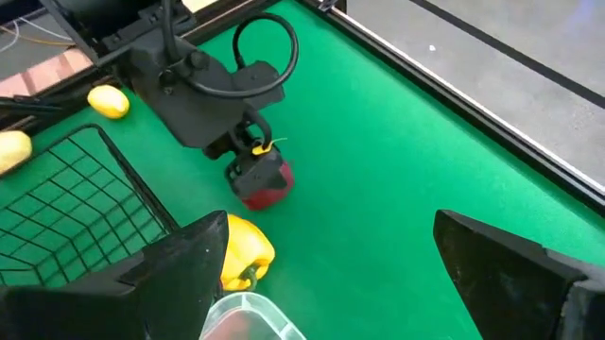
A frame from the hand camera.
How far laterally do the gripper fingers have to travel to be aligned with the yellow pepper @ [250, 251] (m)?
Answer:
left by 0.07
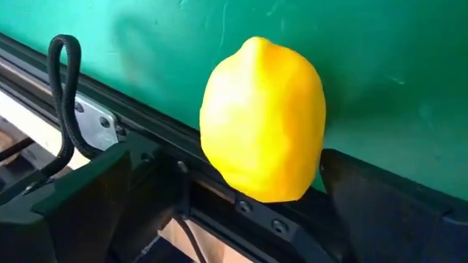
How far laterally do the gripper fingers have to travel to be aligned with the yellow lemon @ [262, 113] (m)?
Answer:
right by 0.01
